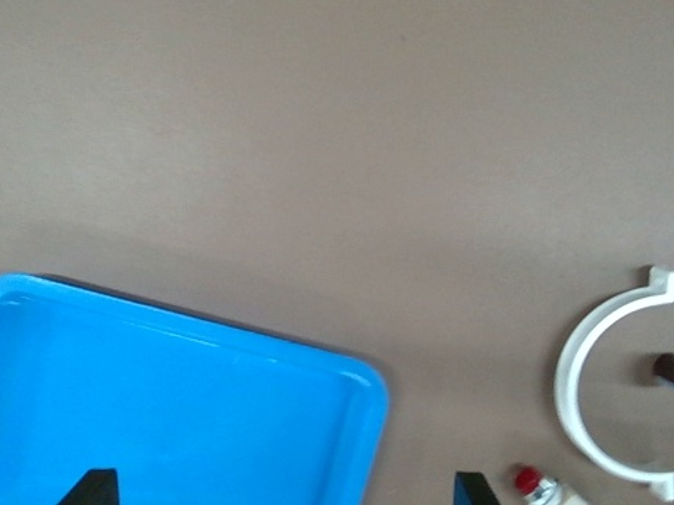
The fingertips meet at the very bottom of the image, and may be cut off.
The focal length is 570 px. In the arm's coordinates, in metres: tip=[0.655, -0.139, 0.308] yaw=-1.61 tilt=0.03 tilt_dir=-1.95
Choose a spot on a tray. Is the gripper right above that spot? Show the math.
Tray: at (237, 435)
Going straight down, the gripper lands at: (299, 326)
Error right in the image ≈ -0.055 m
Error up in the image ≈ -0.092 m
Image right, in the arm's axes = (cos(yaw), sin(yaw)) = (cos(-1.61), sin(-1.61)) = (-0.039, -0.999)
Image up, in the arm's axes = (-sin(yaw), cos(yaw)) = (0.999, -0.039)
Move = error right × image right + error up × image up = -0.055 × (-0.039, -0.999) + (-0.092) × (0.999, -0.039) = (-0.090, 0.059) m
Goal = tip + move = (0.655, -0.139) + (-0.090, 0.059) = (0.565, -0.080) m
Length of the move = √((-0.090)² + 0.059²) = 0.108 m
Lined up (within 0.02 m)? 0.108 ≥ 0.02, so no
